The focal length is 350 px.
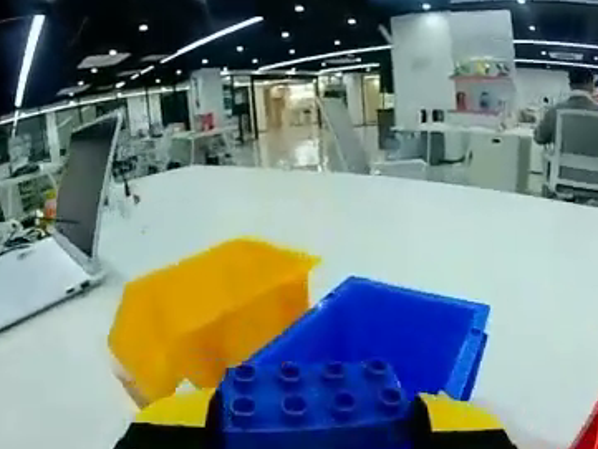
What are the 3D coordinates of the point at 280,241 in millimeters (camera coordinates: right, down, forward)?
(-30, 27, 568)

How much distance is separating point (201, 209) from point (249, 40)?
4.69m

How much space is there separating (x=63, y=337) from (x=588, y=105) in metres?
2.59

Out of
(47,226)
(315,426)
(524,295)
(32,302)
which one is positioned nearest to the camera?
(315,426)

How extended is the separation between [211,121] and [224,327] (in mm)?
5057

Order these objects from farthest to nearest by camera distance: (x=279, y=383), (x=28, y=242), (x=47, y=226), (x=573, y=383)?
(x=47, y=226), (x=28, y=242), (x=573, y=383), (x=279, y=383)

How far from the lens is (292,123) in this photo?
4.80 m

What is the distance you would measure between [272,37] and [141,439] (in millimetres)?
5359

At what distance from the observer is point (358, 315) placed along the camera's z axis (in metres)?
0.25

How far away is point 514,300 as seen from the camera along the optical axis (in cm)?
33.0

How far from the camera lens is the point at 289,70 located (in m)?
4.71

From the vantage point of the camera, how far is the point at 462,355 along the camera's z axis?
16.6 centimetres

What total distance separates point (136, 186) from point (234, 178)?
0.40 m

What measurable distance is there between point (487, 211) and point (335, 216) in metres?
0.31

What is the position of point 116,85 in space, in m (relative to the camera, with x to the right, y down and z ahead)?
(-3.023, -2.296, 4.869)

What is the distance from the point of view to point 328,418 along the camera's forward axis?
9.5cm

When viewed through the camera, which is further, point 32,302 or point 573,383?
point 32,302

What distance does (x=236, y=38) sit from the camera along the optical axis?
15.033 feet

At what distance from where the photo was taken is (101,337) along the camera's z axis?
1.098ft

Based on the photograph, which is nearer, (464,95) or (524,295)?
(524,295)

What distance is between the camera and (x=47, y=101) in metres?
4.45

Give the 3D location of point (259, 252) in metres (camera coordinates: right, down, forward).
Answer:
(-0.040, 0.028, 0.349)

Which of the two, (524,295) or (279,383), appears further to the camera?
(524,295)
